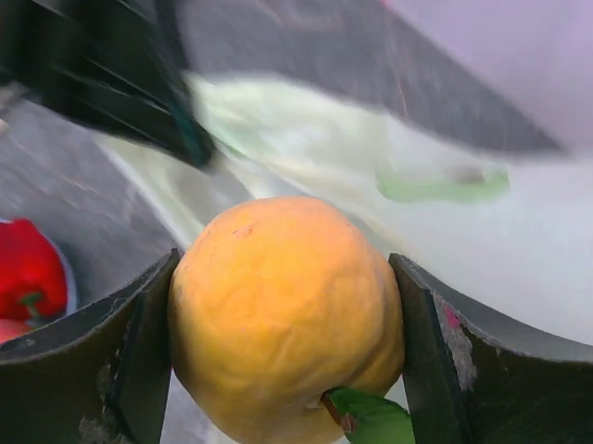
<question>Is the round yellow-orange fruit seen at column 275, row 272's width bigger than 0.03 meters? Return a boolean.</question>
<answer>true</answer>
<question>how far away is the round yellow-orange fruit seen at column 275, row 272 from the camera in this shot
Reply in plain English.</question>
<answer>In this image, the depth of the round yellow-orange fruit seen at column 275, row 272 is roughly 0.111 meters.</answer>
